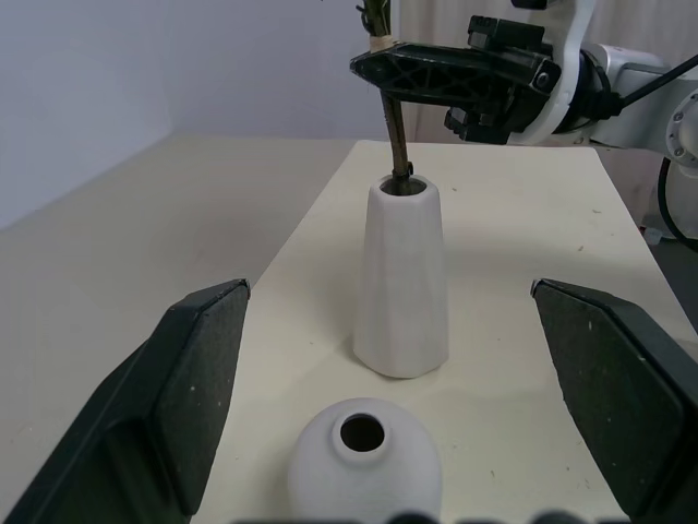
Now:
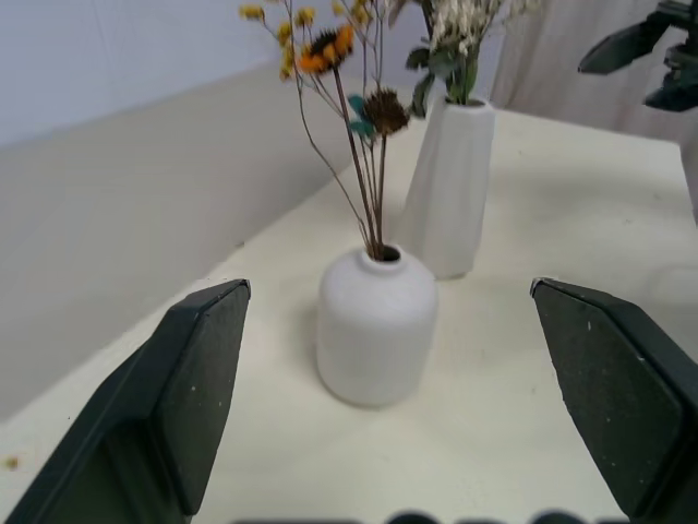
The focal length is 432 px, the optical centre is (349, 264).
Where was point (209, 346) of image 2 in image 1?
on the gripper
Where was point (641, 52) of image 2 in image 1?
moved
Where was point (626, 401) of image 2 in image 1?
on the gripper
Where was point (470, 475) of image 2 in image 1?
out of view
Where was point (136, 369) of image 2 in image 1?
on the gripper
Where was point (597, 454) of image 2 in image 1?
on the gripper
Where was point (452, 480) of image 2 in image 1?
out of view
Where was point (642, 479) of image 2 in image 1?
on the gripper
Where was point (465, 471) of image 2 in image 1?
out of view
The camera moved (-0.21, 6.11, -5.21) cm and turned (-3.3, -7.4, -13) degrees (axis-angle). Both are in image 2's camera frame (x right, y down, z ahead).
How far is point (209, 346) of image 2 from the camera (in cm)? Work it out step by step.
Match in image 1: it moves with the camera, so can't triangulate
Estimated depth ≈ 7.7 cm
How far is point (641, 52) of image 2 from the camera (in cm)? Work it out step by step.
Match in image 1: it moved, so can't triangulate
Estimated depth ≈ 31.0 cm
